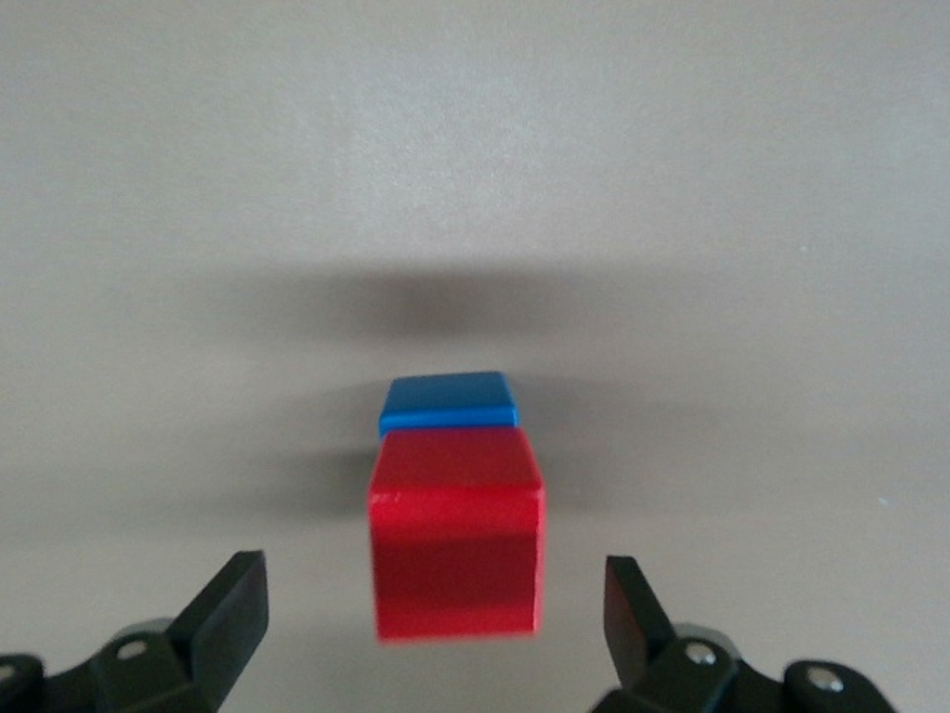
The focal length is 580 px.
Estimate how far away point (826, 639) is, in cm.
29.2
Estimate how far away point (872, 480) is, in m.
0.272
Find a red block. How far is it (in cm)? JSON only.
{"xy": [456, 550], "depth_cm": 16.3}
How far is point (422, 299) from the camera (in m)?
0.241
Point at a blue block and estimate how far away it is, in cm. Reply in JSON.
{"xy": [449, 401], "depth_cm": 21.6}
